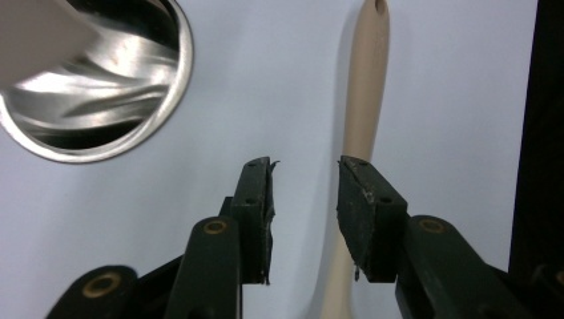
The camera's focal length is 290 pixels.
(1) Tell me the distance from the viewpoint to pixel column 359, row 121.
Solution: ~7.2 inches
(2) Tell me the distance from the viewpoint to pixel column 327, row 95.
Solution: ~7.8 inches
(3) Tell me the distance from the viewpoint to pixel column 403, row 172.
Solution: ~7.2 inches
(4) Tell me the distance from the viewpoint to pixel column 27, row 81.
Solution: ~7.5 inches
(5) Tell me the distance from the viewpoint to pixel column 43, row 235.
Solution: ~7.2 inches
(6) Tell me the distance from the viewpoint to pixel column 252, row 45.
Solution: ~8.3 inches
